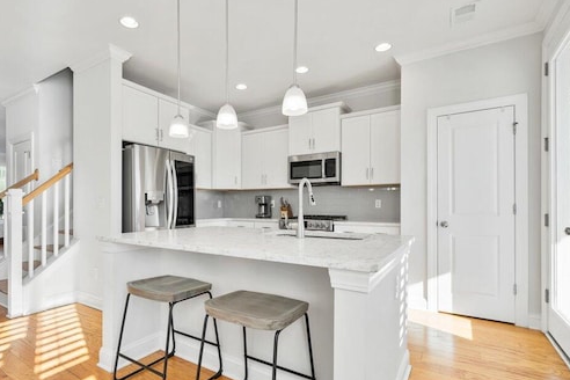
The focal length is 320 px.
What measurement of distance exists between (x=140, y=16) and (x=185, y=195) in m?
2.06

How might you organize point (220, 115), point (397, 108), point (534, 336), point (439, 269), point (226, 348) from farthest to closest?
point (397, 108) > point (439, 269) > point (534, 336) > point (220, 115) > point (226, 348)

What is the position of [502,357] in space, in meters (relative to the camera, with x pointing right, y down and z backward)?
(1.52, 1.19, -2.38)

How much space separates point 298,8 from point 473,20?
150cm

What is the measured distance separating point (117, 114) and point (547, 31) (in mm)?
3865

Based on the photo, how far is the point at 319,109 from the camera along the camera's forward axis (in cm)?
437

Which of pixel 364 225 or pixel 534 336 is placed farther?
pixel 364 225

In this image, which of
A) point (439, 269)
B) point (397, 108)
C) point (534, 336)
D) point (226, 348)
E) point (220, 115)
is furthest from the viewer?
point (397, 108)

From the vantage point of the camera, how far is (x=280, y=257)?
1286 mm

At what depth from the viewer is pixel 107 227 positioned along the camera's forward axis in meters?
3.11

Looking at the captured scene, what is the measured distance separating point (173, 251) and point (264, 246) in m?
0.95

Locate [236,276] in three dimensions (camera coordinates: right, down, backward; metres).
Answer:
(-0.30, 0.52, -1.91)

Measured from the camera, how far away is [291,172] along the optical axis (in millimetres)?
4597

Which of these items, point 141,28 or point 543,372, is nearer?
point 543,372

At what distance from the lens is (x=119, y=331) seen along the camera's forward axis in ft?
6.46

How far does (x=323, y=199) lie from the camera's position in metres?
4.77

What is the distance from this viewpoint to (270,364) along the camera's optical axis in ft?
5.72

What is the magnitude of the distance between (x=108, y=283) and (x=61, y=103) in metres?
3.60

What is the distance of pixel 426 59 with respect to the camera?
3.47 metres

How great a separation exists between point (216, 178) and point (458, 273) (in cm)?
333

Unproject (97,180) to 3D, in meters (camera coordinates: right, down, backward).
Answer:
(-1.96, -0.10, -3.22)

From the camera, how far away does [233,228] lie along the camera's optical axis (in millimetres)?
2502

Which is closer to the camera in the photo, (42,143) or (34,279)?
(34,279)
